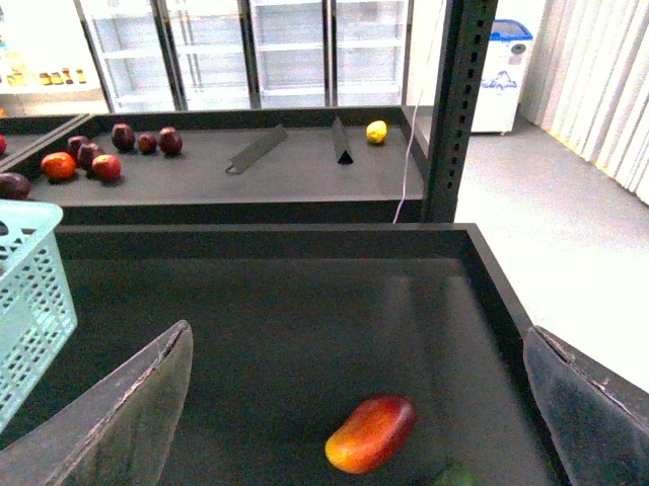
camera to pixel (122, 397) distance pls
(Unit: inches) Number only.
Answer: 2.8
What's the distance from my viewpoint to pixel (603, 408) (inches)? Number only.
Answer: 2.9
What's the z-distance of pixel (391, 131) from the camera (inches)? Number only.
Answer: 56.9
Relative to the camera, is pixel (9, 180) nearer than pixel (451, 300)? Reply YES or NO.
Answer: NO
